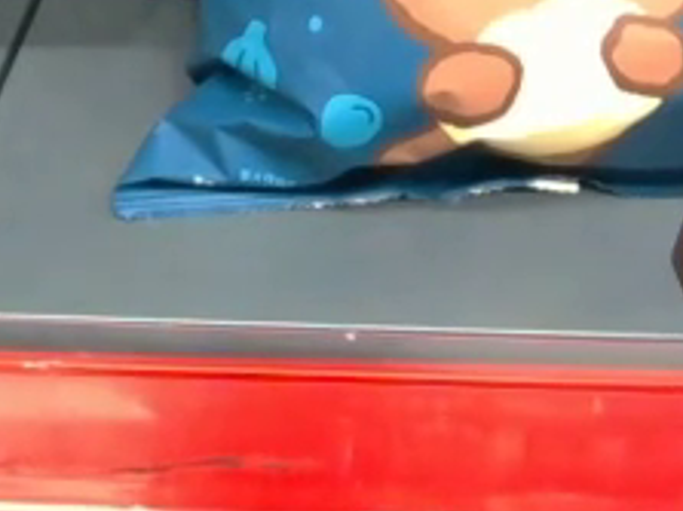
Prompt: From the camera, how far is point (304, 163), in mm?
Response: Around 255 mm.

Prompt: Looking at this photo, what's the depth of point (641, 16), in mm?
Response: Around 239 mm.

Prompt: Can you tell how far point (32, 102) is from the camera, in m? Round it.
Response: Around 0.30 m.

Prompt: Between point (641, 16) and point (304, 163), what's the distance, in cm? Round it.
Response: Around 9 cm.

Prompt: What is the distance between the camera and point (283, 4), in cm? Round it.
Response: Around 24 cm.

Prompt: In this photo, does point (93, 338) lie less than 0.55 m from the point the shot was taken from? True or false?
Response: True.

